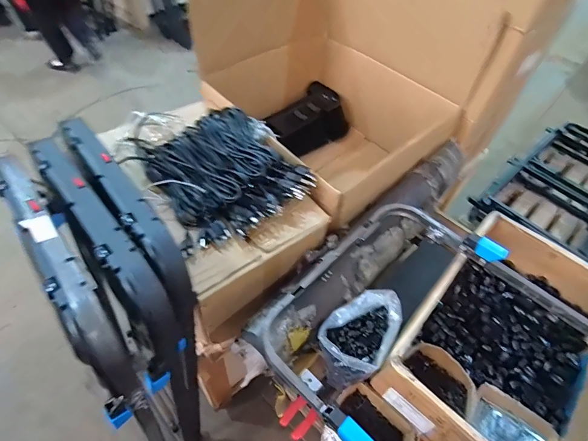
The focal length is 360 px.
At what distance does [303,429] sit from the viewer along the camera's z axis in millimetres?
754

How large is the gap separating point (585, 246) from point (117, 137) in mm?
2127

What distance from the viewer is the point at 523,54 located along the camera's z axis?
96.4cm

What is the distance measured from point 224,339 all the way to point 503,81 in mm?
1031

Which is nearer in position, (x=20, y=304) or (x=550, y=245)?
(x=550, y=245)

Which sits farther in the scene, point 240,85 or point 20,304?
point 20,304

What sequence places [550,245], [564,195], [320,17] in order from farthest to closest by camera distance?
1. [564,195]
2. [320,17]
3. [550,245]

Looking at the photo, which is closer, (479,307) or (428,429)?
(428,429)

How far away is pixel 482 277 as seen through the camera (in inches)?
36.35

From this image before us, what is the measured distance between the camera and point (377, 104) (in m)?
1.302

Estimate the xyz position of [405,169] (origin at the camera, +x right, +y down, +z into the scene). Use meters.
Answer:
(0.310, -0.141, 1.003)

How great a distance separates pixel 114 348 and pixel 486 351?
2.592 ft

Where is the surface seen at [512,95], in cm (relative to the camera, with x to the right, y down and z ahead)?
(69.1, -39.6, 113.9)

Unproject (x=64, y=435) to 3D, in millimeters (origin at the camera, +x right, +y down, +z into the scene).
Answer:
(-773, 722, 1211)

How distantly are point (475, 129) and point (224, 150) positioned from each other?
795mm

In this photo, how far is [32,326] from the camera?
1.591 m

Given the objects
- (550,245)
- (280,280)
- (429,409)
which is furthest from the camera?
(550,245)

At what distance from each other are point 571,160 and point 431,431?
2.353 metres

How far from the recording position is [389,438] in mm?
773

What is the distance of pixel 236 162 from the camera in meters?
0.833

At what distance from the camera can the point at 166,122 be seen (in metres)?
0.951

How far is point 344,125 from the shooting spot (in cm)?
128.7

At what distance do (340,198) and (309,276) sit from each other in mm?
190
